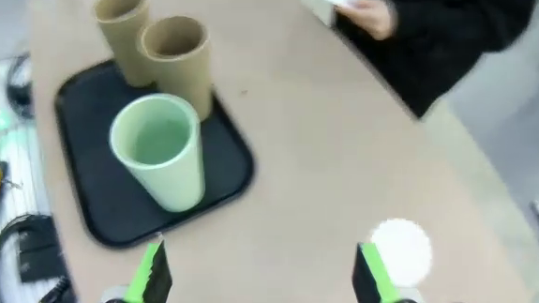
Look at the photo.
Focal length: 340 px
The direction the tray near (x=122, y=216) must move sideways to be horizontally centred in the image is right.
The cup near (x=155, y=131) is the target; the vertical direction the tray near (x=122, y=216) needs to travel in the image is up.
